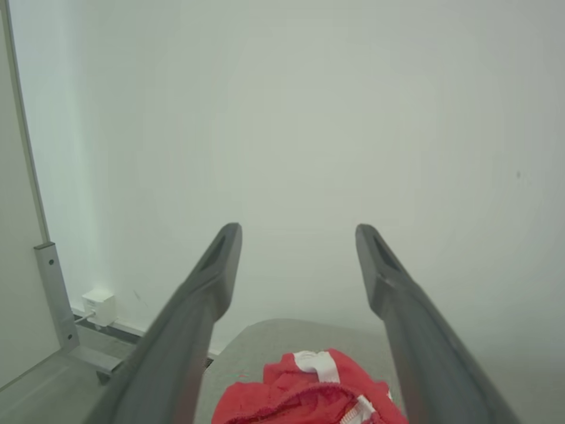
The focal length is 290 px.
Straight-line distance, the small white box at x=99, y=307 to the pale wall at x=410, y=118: 36.4 in.
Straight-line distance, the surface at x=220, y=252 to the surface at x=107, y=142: 30.4 in.
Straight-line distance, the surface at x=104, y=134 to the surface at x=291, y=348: 26.2 in.
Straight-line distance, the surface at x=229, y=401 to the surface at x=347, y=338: 9.1 in.
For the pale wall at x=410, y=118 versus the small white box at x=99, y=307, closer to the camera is the pale wall.
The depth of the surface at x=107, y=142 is 28.1 in.
